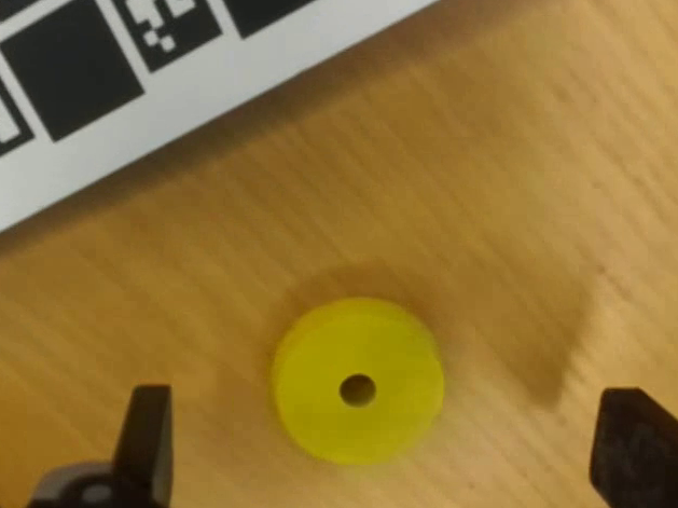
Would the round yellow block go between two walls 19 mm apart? nope
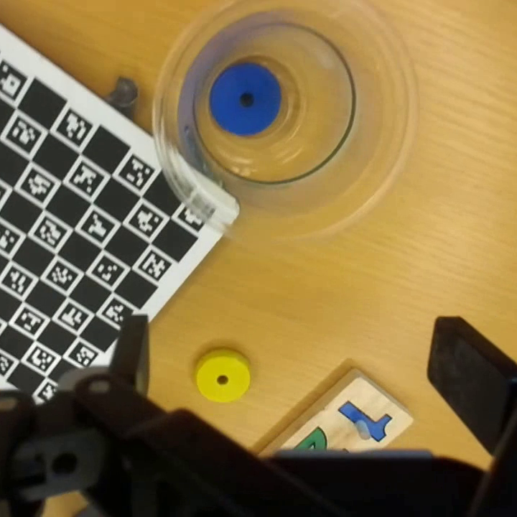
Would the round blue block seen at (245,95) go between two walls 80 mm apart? yep
